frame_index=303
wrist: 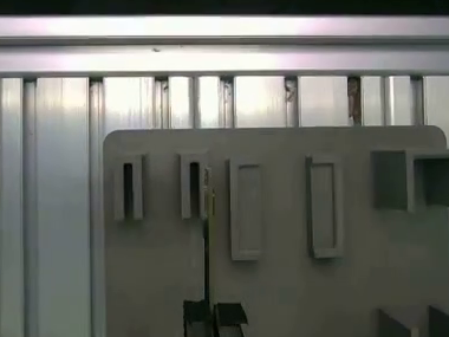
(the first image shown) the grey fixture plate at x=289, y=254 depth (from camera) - 28.5 cm
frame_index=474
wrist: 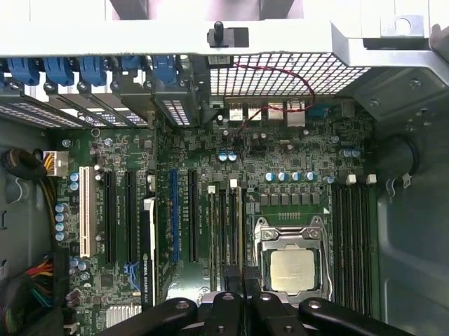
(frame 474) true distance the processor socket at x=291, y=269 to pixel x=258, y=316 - 18.5 cm
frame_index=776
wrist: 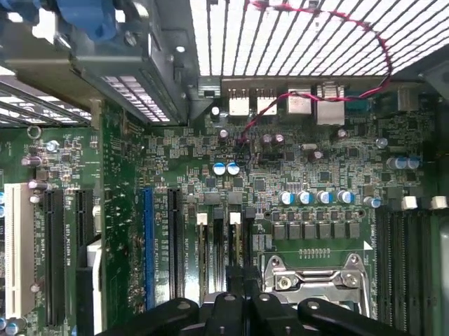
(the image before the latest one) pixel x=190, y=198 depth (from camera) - 27.1 cm
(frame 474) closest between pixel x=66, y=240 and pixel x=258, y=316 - pixel x=258, y=316
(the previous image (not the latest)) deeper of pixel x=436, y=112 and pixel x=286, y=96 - pixel x=286, y=96
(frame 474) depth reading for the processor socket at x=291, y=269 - 27.0 cm
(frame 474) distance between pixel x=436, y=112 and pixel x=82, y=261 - 32.3 cm
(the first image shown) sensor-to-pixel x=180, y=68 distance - 28.3 cm
